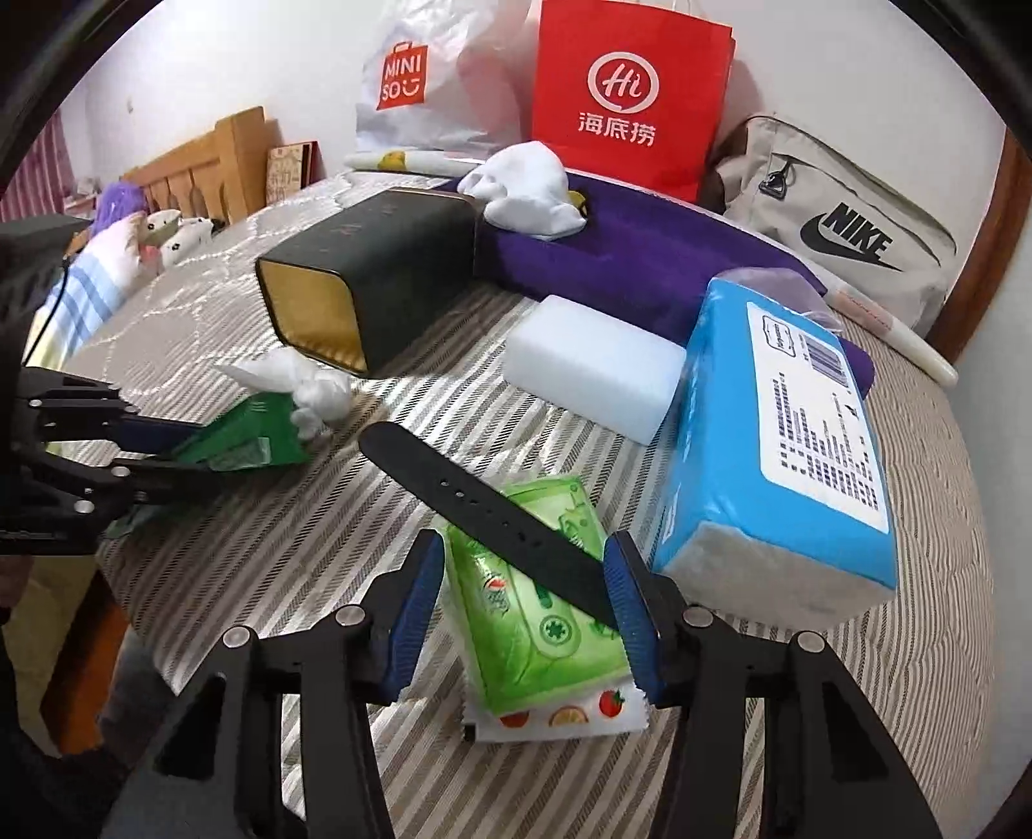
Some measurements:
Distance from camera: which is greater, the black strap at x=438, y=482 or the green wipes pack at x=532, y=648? The black strap.
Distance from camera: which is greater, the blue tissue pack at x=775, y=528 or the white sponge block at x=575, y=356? The white sponge block.
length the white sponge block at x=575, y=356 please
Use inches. 3.1 inches.
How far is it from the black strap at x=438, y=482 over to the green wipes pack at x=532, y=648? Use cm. 6.1 centimetres.
